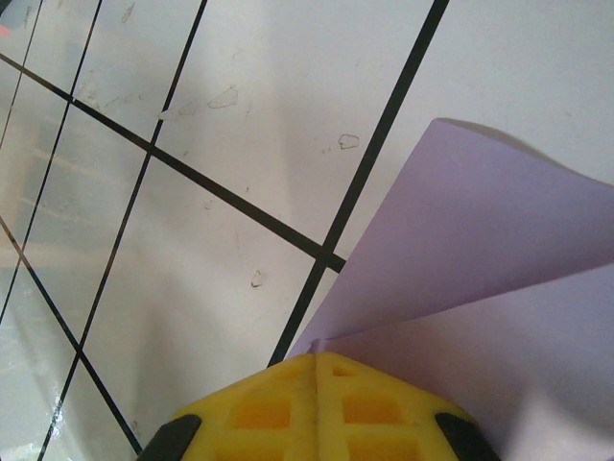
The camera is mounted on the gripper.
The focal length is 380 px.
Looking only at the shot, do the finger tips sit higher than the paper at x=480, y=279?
No.
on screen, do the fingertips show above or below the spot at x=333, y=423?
In the image, the fingertips are above the spot at x=333, y=423.
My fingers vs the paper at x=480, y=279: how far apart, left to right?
I'd say 3.3 centimeters right.
